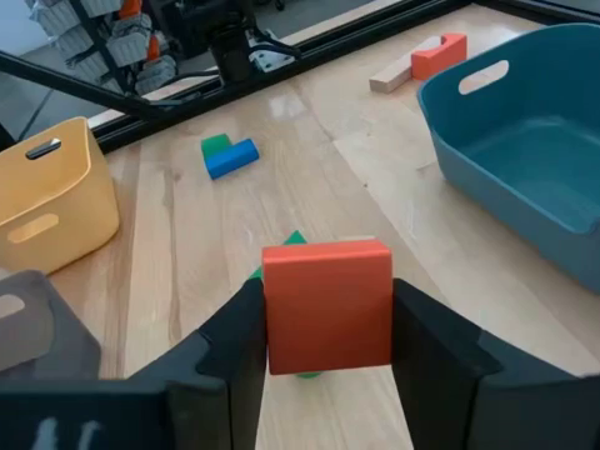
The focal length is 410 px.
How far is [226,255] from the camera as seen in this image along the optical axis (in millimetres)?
354

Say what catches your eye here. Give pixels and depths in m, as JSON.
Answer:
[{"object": "red-orange block", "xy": [328, 306], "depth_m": 0.092}, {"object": "teal bin", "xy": [555, 138], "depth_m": 0.346}]

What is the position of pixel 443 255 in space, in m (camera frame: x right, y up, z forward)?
(0.101, -0.022, 0.292)

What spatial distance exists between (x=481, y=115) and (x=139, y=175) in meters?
0.396

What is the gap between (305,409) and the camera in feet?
0.783

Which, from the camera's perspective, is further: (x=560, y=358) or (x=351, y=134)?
(x=351, y=134)

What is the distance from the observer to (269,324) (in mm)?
92

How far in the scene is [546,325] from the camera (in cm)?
23.7

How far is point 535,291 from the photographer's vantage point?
0.254 m

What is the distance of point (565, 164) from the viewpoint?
1.055 ft

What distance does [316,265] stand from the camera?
92mm

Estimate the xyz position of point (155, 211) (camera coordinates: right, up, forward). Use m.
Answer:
(-0.160, 0.014, 0.437)

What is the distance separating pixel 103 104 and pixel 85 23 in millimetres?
2083

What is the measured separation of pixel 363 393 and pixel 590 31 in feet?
1.010

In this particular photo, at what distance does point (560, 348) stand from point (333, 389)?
12.8 centimetres

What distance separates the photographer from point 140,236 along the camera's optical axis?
1.346 feet

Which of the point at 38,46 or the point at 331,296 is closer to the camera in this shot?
the point at 331,296

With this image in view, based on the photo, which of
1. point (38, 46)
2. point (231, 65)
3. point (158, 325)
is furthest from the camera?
point (38, 46)
